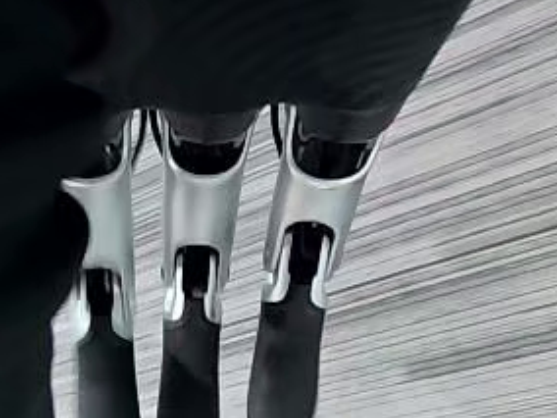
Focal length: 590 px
| the spot at pixel (99, 134) distance from lens | 6.3 centimeters. |
| viewer distance to the spot at pixel (524, 379) | 58.9 centimeters. |
| distance the spot at pixel (138, 91) to the spot at pixel (481, 67) | 68.9 centimeters. |
